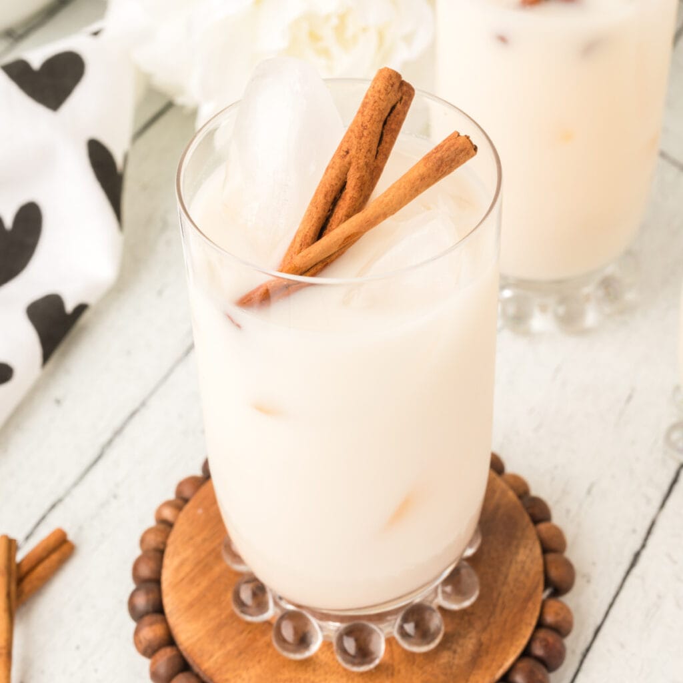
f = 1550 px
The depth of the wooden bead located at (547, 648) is 0.435 m.
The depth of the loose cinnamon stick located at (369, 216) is 0.353 m.
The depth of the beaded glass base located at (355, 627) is 0.435 m.
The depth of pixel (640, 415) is 0.529 m.
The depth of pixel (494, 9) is 0.491 m.
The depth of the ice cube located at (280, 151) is 0.373 m.
